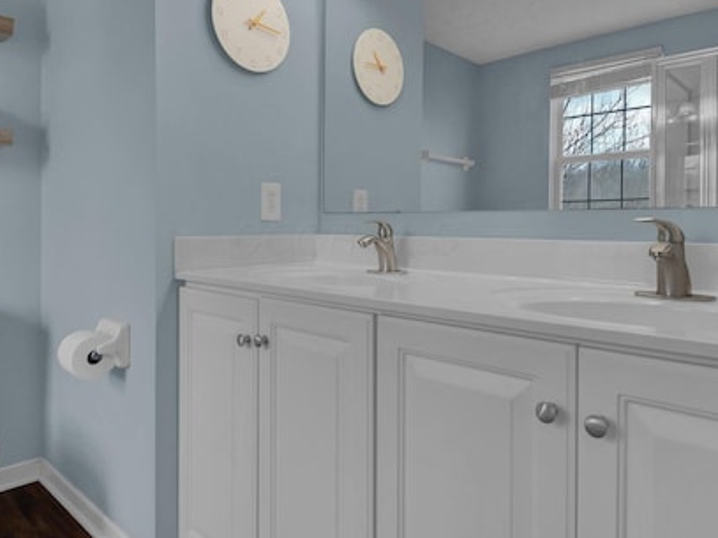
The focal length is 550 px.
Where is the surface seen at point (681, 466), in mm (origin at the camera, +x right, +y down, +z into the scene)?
(397, 242, 705)

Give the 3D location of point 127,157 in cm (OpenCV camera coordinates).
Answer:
(-68, -33, 158)

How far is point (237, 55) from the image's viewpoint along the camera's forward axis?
1.61 metres

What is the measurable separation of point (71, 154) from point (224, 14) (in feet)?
2.53

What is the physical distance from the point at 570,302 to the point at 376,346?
40 centimetres

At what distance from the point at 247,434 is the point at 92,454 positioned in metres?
0.81

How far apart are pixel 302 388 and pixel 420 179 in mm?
772

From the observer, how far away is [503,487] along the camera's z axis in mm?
868

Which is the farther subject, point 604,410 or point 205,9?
point 205,9

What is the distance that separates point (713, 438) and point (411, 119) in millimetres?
1240

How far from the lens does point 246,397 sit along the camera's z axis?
134cm

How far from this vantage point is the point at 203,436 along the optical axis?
1.47 metres

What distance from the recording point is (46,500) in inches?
79.7

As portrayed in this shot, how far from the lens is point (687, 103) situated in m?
1.17

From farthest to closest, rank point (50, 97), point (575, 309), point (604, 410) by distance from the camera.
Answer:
point (50, 97) > point (575, 309) > point (604, 410)

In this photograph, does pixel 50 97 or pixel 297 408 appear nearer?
pixel 297 408

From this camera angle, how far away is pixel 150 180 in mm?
1482

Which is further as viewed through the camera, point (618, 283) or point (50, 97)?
point (50, 97)

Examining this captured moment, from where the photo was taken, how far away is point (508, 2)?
1.44 meters

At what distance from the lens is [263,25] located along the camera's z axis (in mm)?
1679

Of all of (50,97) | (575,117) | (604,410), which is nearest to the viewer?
(604,410)

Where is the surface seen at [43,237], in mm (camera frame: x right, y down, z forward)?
(-1235, -126, 2118)

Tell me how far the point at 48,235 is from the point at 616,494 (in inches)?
81.3
